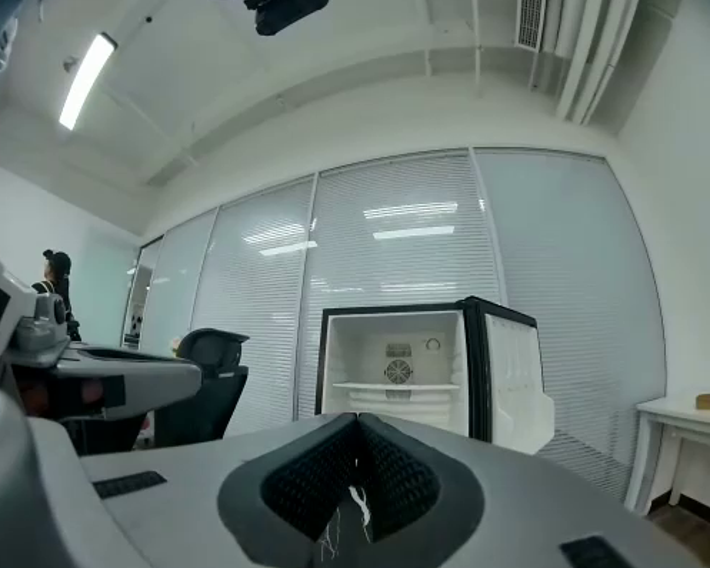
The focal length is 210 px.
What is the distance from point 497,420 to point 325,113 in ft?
8.49

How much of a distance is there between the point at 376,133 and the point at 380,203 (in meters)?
0.72

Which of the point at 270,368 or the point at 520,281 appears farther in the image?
the point at 270,368

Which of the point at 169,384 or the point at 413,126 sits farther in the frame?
the point at 413,126

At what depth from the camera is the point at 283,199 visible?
5.380 feet

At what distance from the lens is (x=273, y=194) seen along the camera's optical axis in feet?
5.58

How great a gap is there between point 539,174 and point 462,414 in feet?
4.80

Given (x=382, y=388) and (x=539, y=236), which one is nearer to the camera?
(x=382, y=388)

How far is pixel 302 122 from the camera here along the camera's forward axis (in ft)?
6.46

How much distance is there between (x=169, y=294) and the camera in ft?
6.05

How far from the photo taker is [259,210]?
169.9cm

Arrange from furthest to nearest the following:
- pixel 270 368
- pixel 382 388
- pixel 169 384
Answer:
pixel 270 368 > pixel 382 388 > pixel 169 384

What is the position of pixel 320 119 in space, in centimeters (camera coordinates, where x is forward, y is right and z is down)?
(187.6, -32.9, -161.5)

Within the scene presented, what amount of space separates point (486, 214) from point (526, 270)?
14.60 inches

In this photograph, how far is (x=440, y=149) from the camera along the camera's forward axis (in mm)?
1313

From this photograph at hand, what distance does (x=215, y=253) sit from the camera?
5.697 ft

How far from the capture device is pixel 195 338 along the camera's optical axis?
2.142ft

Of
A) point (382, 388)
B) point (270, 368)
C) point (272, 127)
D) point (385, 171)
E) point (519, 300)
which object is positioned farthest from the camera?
point (272, 127)

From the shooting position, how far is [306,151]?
1.75 m

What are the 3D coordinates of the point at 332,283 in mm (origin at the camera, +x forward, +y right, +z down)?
(1250, -132, -6)

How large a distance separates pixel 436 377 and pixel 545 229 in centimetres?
101.9

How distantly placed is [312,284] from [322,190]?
72.1 cm

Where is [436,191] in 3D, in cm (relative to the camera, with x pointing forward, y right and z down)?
(123.0, 48.3, -56.2)
